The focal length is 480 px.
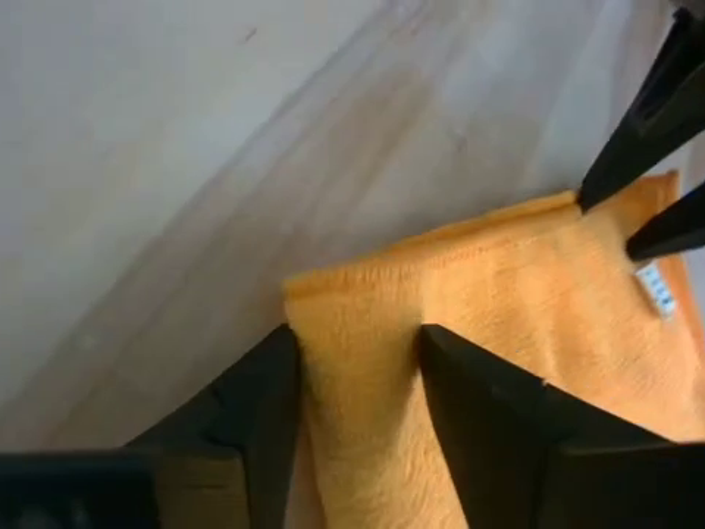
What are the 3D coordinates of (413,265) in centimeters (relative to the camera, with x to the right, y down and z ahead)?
(1.5, 0.0, 12.2)

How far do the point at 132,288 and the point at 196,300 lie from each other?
1.3cm

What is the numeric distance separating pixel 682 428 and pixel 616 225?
0.076 m

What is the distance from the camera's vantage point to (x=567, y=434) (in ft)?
0.208

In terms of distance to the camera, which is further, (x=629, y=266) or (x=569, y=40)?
(x=569, y=40)

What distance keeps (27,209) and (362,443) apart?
82 millimetres

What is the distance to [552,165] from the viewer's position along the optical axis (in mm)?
186

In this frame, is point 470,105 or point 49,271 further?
point 470,105

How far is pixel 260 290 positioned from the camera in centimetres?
10.8

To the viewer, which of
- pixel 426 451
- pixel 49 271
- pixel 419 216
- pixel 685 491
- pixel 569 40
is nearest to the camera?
pixel 685 491

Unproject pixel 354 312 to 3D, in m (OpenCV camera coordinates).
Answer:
(0.000, 0.010, 0.104)

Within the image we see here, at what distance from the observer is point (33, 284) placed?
0.275 ft

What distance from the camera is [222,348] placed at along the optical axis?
10.0 cm

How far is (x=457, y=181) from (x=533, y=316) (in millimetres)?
48

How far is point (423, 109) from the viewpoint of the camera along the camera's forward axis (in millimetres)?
154

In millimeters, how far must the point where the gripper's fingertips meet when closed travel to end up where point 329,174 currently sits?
47

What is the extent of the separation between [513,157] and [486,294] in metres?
0.061

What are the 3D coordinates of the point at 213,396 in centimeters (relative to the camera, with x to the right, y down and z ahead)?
(-2.0, 1.9, 6.9)

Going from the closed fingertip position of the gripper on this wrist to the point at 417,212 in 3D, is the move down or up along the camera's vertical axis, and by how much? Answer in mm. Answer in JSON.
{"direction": "up", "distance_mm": 34}

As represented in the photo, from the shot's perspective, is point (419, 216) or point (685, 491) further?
point (419, 216)

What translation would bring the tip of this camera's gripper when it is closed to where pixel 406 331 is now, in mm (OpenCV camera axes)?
(8, -3, 2)

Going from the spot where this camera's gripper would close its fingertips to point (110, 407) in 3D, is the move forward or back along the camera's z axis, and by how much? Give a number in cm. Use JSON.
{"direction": "back", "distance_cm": 2.4}

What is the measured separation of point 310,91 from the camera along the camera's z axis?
131mm

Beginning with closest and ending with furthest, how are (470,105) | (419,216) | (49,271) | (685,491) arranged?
(685,491), (49,271), (419,216), (470,105)

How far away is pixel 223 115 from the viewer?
115 mm

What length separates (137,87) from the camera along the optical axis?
0.104 metres

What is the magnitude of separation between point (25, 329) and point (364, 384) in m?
0.067
